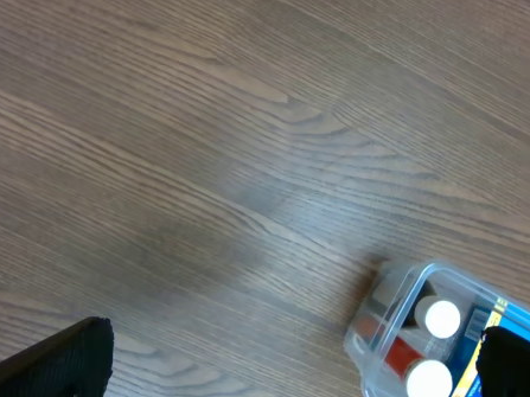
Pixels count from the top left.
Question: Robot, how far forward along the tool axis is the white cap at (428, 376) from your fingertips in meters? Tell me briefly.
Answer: Around 0.120 meters to go.

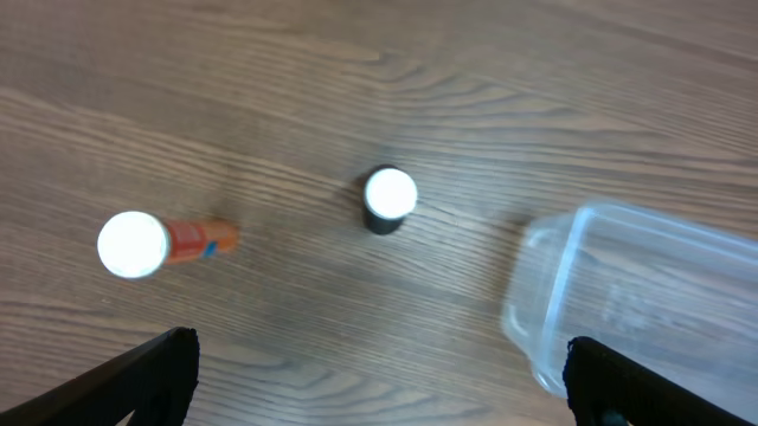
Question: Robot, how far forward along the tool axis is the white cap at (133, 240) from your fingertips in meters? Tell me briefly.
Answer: Around 0.099 meters to go.

